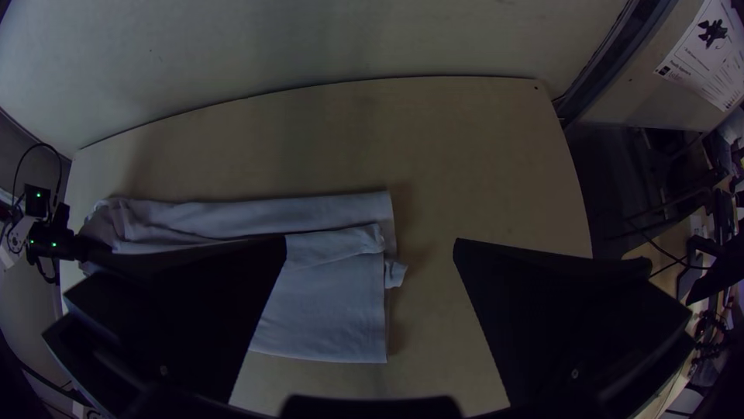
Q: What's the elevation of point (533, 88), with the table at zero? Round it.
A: 0.00 metres
